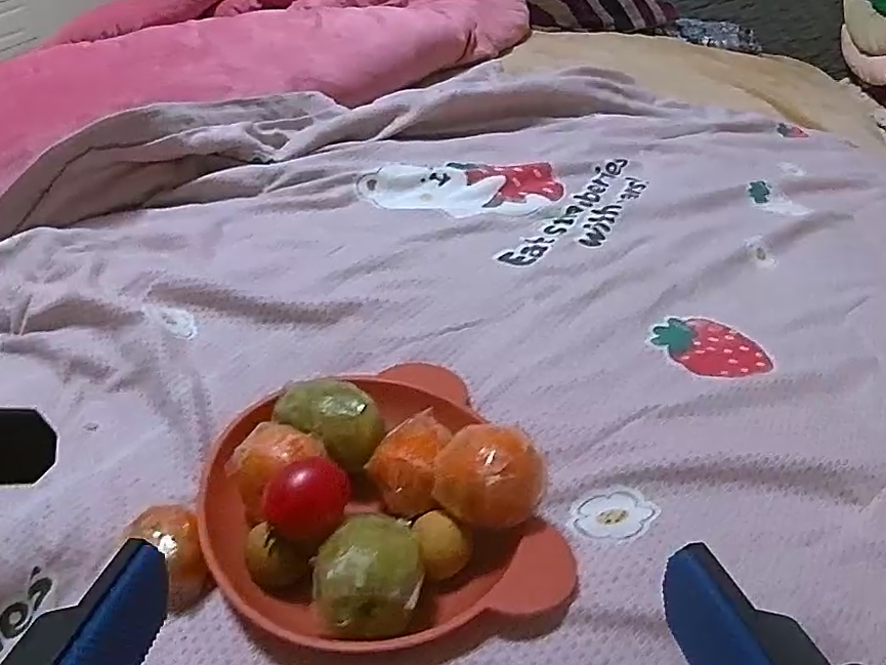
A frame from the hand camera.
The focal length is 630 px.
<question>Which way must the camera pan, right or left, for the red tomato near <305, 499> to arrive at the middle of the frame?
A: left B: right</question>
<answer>A</answer>
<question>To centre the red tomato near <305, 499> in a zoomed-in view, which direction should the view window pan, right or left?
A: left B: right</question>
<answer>A</answer>
